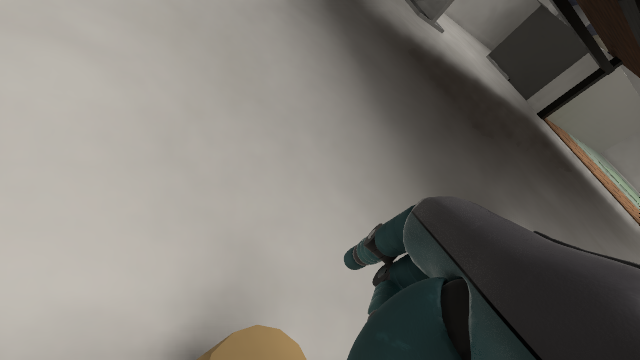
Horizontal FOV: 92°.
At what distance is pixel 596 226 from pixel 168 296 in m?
2.08

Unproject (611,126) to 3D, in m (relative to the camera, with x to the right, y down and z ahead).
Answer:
(3.765, -0.691, 3.995)

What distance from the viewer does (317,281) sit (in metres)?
0.42

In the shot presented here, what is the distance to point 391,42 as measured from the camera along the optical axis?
1488 mm

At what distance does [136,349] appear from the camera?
0.895ft

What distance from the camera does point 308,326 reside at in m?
0.38

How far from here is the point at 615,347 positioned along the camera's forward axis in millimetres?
45

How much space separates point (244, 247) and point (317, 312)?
4.92 inches

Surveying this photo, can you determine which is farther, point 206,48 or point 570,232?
point 570,232

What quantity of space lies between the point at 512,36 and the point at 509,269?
4.49 m

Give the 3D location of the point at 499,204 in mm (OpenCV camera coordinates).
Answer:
(582, 79, 1003)

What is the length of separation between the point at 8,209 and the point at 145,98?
22.0 centimetres

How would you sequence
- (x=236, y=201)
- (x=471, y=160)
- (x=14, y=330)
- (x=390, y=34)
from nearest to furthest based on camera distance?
(x=14, y=330) < (x=236, y=201) < (x=471, y=160) < (x=390, y=34)

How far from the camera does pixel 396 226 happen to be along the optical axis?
5.56 inches

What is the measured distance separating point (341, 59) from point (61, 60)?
2.419ft

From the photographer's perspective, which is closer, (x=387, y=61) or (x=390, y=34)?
(x=387, y=61)

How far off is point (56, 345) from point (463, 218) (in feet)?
1.05

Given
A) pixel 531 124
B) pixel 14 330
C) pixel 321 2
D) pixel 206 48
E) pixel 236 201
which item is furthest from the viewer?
pixel 531 124

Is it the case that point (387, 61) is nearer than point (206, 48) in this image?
No

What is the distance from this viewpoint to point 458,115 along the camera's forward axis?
54.40 inches

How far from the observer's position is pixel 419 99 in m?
1.19

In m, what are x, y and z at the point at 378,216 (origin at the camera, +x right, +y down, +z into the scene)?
(0.112, 0.070, 0.592)

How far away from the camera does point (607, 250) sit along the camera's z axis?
4.760ft
